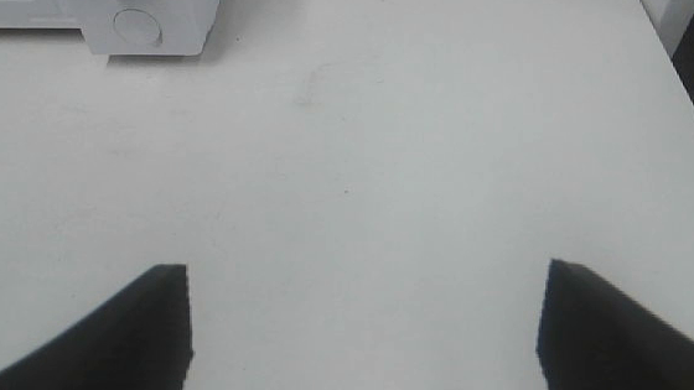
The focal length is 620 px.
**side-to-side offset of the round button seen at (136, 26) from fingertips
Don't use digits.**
seventeen centimetres to the left

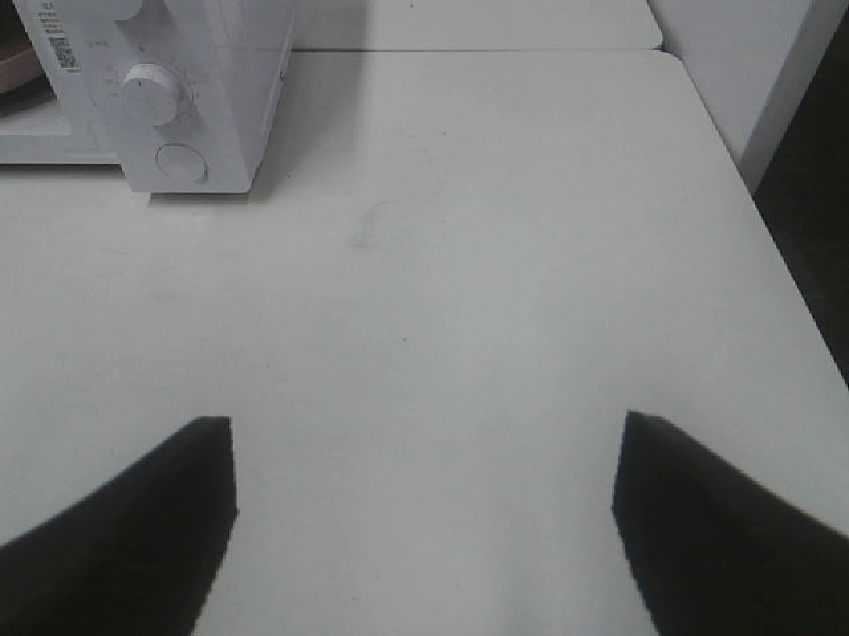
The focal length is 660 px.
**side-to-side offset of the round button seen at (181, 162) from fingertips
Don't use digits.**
seventeen centimetres to the left

